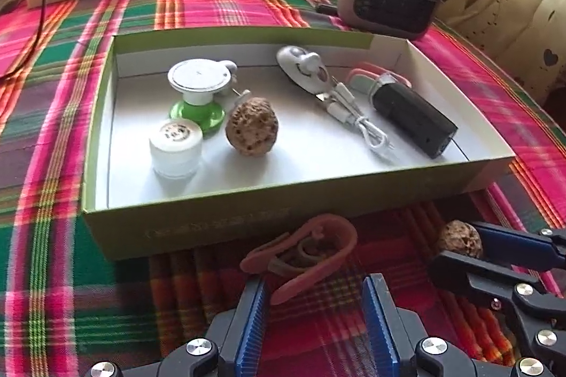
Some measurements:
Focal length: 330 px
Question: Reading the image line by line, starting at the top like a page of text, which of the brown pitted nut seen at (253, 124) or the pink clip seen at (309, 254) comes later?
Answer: the pink clip

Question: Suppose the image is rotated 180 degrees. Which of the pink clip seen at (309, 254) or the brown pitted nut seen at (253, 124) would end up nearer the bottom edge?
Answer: the brown pitted nut

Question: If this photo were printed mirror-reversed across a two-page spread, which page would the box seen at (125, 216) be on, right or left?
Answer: right

